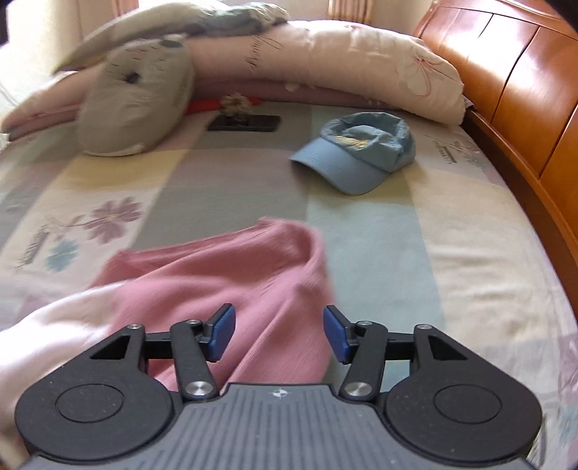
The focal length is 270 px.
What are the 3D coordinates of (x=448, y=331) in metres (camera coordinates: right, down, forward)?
(0.192, 0.094, 0.254)

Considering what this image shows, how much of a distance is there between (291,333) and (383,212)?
0.838ft

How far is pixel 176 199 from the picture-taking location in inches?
15.46

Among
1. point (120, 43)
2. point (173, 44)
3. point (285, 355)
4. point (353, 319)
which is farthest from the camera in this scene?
point (120, 43)

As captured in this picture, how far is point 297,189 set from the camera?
405mm

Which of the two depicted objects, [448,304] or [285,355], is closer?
[285,355]

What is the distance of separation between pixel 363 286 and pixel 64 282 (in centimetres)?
40.6

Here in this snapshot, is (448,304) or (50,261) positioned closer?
(448,304)

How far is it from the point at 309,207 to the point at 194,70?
0.492m

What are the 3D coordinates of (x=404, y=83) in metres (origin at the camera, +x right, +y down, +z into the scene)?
(0.307, -0.407, 0.523)

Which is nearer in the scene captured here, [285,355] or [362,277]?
[285,355]

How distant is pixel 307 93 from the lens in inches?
23.93

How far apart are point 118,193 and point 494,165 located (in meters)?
0.849

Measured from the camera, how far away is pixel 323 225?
36.0 centimetres

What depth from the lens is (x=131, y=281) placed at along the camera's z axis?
0.241 metres

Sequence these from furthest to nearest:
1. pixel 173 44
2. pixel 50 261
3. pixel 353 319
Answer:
pixel 173 44 > pixel 50 261 > pixel 353 319

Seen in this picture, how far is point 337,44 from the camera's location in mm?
522

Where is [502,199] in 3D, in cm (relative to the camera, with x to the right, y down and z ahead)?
(46.1, -10.2, 41.2)

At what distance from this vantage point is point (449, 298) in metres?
0.281

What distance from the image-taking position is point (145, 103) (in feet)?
1.506

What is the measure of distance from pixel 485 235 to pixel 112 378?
19.05 inches

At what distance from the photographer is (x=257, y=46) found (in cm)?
51.9

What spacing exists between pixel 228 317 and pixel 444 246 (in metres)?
0.335
